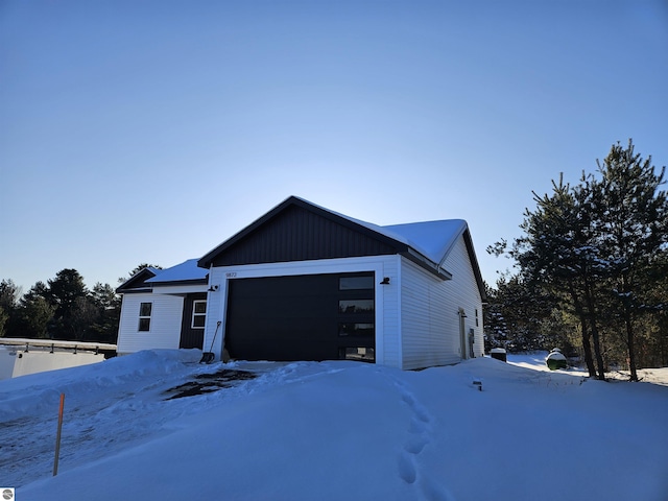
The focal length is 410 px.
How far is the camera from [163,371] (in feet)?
34.4

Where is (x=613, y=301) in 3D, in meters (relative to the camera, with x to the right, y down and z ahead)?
(7.00, 1.27, 10.26)

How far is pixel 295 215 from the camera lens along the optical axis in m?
12.1

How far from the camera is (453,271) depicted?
53.2ft

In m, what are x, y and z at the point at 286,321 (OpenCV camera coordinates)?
(-1.36, 2.05, 11.75)

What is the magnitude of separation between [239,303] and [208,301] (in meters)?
1.15

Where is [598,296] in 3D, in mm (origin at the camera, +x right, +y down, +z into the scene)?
(6891, 1210, 10648)

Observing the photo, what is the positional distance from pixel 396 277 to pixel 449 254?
497 cm

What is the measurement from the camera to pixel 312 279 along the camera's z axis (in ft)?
38.0

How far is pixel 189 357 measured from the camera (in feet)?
43.0

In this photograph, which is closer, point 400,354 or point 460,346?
point 400,354

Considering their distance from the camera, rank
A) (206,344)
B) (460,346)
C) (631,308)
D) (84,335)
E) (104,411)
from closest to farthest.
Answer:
(104,411) → (631,308) → (206,344) → (460,346) → (84,335)

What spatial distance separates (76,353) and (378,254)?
61.1ft

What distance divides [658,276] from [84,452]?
1191 centimetres

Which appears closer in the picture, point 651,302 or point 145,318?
point 651,302

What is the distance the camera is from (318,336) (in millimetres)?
11148

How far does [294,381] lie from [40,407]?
4.39m

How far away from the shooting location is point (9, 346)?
19.0m

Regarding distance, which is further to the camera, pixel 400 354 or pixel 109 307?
pixel 109 307

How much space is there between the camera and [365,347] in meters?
10.5

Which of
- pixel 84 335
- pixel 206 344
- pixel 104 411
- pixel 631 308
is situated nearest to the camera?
pixel 104 411

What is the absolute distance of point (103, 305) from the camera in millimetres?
47781

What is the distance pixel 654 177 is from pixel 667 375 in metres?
6.09
